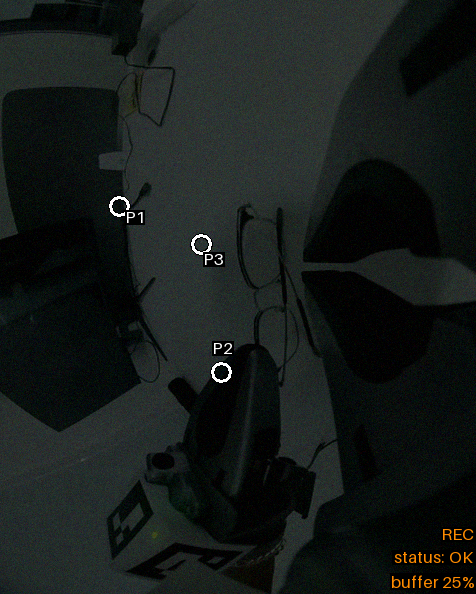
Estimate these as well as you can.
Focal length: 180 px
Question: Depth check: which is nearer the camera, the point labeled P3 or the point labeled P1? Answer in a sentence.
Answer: It's the point labeled P3.

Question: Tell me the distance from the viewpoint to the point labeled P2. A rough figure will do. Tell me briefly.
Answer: About 0.15 m.

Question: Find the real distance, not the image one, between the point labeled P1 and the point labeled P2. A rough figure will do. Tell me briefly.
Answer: About 0.44 m apart.

